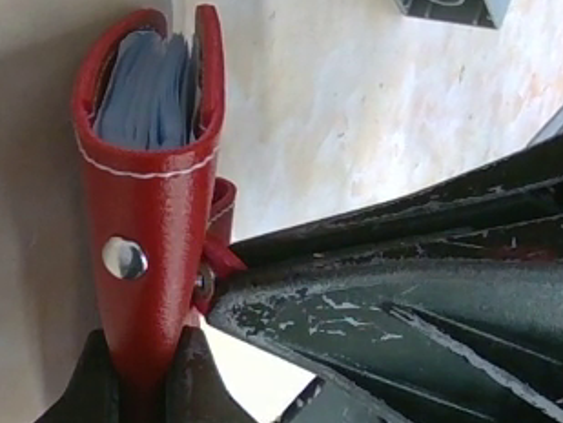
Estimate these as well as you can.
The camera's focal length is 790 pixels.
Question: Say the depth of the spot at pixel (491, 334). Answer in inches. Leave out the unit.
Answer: 6.3

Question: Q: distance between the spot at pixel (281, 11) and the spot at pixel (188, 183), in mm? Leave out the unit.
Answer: 115

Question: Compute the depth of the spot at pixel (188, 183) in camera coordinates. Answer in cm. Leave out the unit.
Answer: 10.5

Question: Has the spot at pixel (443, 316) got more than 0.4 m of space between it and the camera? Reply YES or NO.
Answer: NO

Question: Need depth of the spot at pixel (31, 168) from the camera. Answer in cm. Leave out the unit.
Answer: 14.7

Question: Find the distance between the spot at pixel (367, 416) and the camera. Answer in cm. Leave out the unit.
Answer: 36.1

